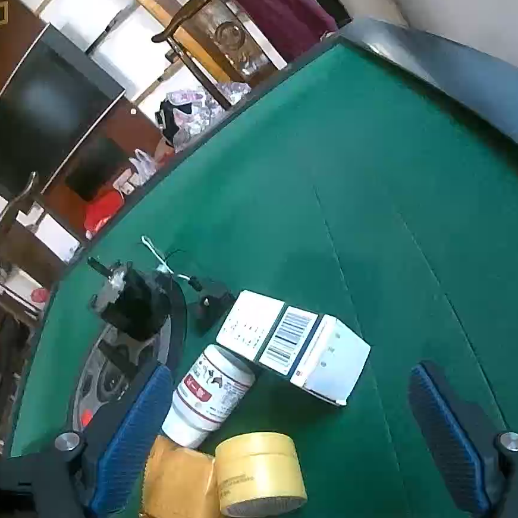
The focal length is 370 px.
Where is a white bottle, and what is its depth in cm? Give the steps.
Position in the image: (209, 396)
Endpoints: (180, 380), (228, 416)
Size in the image = sqrt((228 - 180)^2 + (416 - 380)^2) = 60 px
Actual size: about 3.4 cm
Distance = focal length * actual size / size in the image = 370 * 3.4 / 60 = 21.0 cm
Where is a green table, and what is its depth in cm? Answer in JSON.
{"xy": [426, 213], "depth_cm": 20.4}
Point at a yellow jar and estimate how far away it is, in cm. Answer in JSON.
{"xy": [261, 473], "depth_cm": 13.7}
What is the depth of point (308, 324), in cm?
16.6
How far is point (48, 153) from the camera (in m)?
1.850
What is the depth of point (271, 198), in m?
0.324
